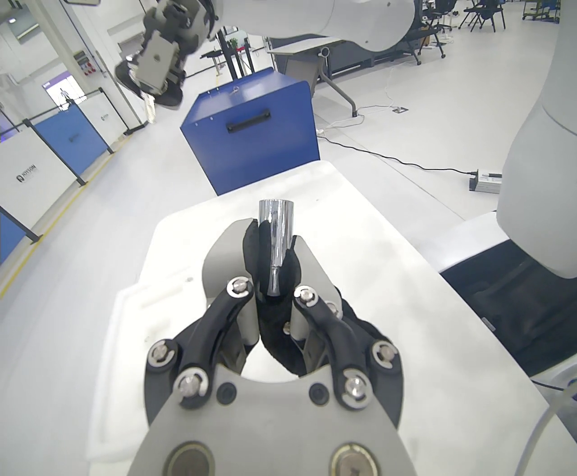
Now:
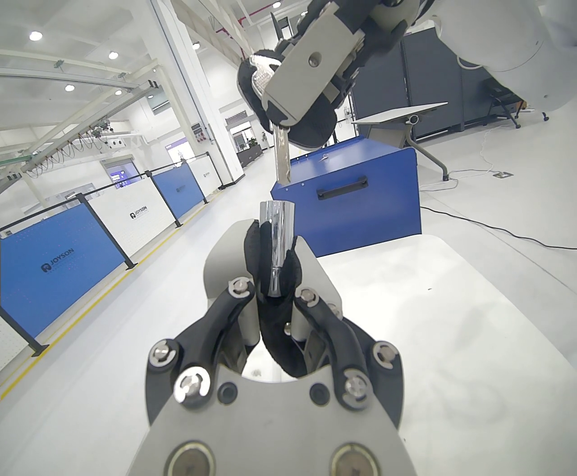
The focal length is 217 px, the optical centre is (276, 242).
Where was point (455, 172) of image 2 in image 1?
[363, 108]
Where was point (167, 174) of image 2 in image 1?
[51, 121]
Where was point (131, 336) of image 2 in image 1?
[61, 309]
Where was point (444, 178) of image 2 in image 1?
[353, 114]
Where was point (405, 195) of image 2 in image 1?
[304, 126]
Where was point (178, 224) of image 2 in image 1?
[82, 182]
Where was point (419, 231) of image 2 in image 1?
[316, 158]
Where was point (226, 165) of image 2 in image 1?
[128, 103]
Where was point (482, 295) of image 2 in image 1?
[350, 199]
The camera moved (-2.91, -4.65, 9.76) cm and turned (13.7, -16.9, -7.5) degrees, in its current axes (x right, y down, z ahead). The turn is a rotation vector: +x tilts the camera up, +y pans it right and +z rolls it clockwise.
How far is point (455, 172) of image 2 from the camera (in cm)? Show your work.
Same point in image 1: (363, 108)
Lens distortion: too large to triangulate
Depth ~ 216.8 cm
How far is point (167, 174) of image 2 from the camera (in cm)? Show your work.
Same point in image 1: (51, 121)
Lens distortion: too large to triangulate
Depth ~ 437.2 cm
